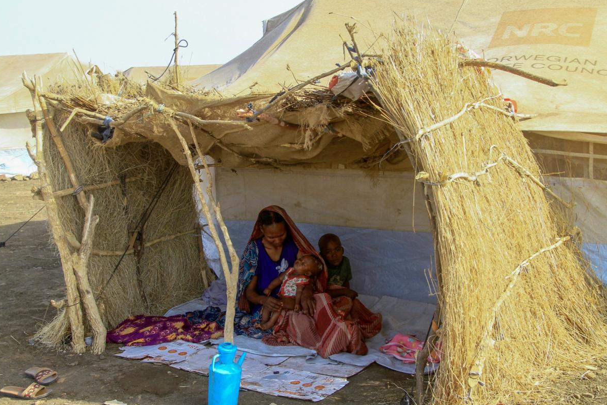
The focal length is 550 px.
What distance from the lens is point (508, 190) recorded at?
3804 mm

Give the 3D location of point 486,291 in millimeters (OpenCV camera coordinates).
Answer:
(1048, 512, 3161)

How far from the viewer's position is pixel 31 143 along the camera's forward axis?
14.7 metres

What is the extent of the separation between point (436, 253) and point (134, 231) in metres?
3.32

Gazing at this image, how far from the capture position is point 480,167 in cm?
353

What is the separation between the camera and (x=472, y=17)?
5.95 m

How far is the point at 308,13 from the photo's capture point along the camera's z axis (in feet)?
22.6

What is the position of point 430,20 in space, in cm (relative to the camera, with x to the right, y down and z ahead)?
(139, -199, 601)

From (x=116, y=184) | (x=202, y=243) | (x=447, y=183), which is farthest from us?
(x=202, y=243)

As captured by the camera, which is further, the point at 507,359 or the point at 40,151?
the point at 40,151

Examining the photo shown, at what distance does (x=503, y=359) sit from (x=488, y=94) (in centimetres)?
197

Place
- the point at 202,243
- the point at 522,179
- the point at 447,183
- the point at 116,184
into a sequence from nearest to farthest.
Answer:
1. the point at 447,183
2. the point at 522,179
3. the point at 116,184
4. the point at 202,243

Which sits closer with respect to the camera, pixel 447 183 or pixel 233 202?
pixel 447 183

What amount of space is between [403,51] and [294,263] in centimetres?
248

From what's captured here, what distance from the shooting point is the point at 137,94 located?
504 cm

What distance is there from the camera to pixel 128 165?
5271 mm

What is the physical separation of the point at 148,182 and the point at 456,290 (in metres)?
3.63

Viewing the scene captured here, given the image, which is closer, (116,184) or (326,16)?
(116,184)

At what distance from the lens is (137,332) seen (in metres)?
4.93

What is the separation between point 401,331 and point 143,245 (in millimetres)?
2628

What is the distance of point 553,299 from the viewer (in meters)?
3.97

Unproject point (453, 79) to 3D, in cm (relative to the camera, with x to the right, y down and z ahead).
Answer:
(97, -79, 355)

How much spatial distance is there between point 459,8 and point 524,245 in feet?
11.1
